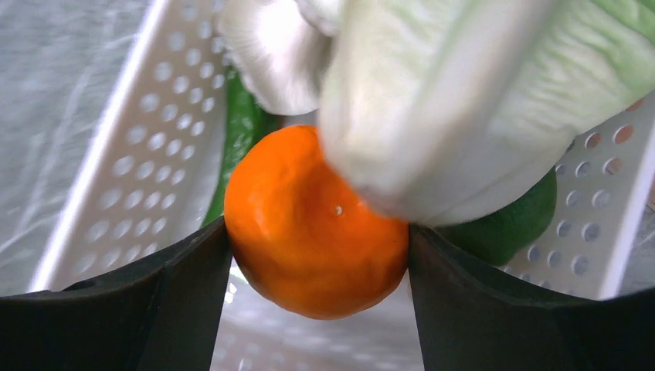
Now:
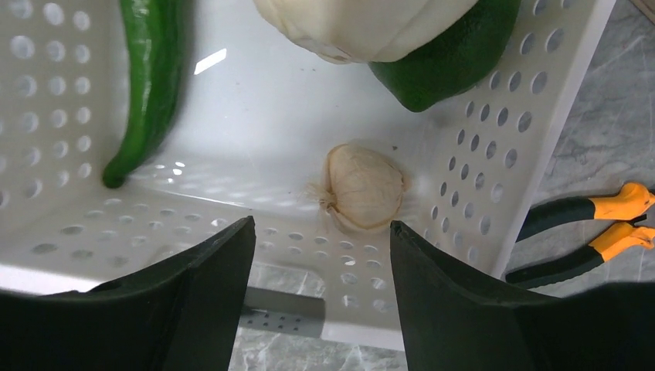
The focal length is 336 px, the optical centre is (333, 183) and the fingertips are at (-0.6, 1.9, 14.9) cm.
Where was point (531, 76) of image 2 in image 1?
[571, 257]
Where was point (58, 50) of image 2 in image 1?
[174, 147]
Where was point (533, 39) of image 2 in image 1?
[569, 226]
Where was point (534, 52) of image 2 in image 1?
[571, 237]
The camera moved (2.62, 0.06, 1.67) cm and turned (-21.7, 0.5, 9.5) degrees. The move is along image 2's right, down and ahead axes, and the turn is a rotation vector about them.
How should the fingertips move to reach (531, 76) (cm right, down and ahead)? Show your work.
In image 1: (571, 257)
Lens distortion: small
Corrected for the turn = (571, 257) rotated by (21.7, -0.5, -9.5) degrees = (568, 88)
Shift in x = 568 − 531 = 37 px
Pixels from centre = 568 − 333 = 235 px
Depth = (focal length × move right − pixels from centre × move ahead) / shift = (336 × 2.62 − 235 × 1.67) / 37 = (880.32 − 392.45) / 37 = 487.87 / 37 = 13.2 cm
Right of the camera ≈ 7.9 cm
Down from the camera ≈ -4.3 cm
Offset = (right, down, depth) − fingertips = (7.9, -4.3, 13.2) − (-0.6, 1.9, 14.9) = (8.5, -6.2, -1.7) cm
Is that point where the fingertips would close? no
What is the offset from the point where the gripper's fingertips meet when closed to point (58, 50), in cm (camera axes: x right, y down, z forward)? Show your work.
In image 1: (174, 147)
Lens distortion: small
Corrected for the turn = (174, 147) rotated by (21.7, -0.5, -9.5) degrees = (138, 38)
Shift in x = 138 − 58 = 80 px
Pixels from centre = 138 − 333 = -195 px
Depth = (focal length × move right − pixels from centre × move ahead) / shift = (336 × 2.62 − (-195) × 1.67) / 80 = (880.32 − (-325.65)) / 80 = 1205.97 / 80 = 15.1 cm
Right of the camera ≈ -12.5 cm
Down from the camera ≈ -6.1 cm
Offset = (right, down, depth) − fingertips = (-12.5, -6.1, 15.1) − (-0.6, 1.9, 14.9) = (-11.9, -8.0, 0.2) cm
Is that point where the fingertips would close? no
